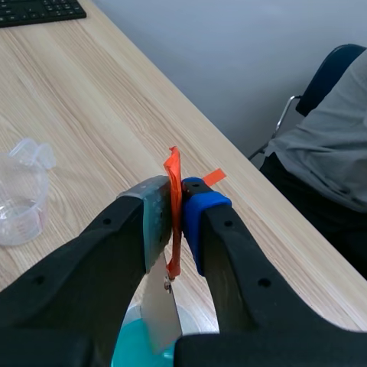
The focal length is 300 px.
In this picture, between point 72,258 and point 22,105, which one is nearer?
point 72,258

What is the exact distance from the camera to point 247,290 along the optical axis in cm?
6.3

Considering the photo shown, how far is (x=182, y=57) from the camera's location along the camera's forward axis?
0.891 meters

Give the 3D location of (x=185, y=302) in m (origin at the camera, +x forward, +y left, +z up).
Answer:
(0.396, -0.004, -0.157)

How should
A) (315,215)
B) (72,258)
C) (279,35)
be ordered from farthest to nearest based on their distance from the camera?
(279,35)
(315,215)
(72,258)

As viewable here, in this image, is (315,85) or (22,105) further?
(315,85)

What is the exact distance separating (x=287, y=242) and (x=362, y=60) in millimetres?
425

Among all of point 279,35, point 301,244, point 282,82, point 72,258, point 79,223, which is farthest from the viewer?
point 282,82

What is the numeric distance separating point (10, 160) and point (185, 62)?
66.8 cm

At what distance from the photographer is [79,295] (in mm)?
71

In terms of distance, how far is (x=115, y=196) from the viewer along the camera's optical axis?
0.461 metres

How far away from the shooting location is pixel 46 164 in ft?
1.435

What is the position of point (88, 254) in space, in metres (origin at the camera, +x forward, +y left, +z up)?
(0.074, 0.023, -0.017)

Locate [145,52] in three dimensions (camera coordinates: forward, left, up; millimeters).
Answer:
(887, 113, 385)

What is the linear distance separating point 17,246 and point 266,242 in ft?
1.149

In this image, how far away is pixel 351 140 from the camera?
0.608m

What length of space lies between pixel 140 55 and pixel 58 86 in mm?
193

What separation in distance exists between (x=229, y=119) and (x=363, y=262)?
634 millimetres

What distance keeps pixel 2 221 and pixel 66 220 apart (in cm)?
10.2

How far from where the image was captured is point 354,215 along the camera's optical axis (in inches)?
28.40

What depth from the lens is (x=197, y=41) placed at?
846mm

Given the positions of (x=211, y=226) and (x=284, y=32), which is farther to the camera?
(x=284, y=32)

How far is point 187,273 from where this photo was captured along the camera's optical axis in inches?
16.43
